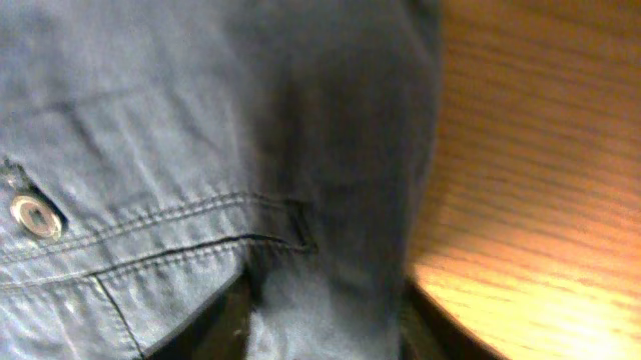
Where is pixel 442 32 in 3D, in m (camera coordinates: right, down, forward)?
(0.028, -0.032, 0.072)

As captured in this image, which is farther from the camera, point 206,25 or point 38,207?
point 38,207

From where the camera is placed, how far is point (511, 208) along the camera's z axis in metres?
0.09

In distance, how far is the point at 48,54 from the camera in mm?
83

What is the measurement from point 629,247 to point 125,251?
0.487 ft

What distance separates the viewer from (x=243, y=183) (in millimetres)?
92

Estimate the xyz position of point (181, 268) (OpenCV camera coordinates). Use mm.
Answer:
(-44, 29, 104)

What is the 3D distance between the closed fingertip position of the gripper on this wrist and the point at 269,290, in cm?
1.7

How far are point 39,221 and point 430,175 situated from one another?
0.400 ft

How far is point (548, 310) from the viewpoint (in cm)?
9.9

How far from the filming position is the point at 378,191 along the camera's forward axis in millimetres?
88

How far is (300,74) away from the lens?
7.9 cm

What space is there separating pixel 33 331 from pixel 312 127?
135 mm

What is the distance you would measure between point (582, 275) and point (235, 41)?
0.375ft

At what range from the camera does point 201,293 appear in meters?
0.11

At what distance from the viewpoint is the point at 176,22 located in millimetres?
76

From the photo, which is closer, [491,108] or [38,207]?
[491,108]

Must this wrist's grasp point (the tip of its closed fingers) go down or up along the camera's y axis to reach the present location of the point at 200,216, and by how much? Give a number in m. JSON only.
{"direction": "up", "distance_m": 0.023}

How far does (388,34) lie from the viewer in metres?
0.07

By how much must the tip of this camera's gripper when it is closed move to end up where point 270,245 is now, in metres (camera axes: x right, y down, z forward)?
(-0.014, -0.015, 0.003)

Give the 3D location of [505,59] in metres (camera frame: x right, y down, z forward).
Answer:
(0.041, -0.026, 0.071)

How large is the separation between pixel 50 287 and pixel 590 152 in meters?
0.17

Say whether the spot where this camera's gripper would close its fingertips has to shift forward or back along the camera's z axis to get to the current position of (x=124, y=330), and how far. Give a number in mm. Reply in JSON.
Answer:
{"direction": "forward", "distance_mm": 25}

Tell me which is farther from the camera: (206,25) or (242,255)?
(242,255)

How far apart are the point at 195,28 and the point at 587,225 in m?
0.11
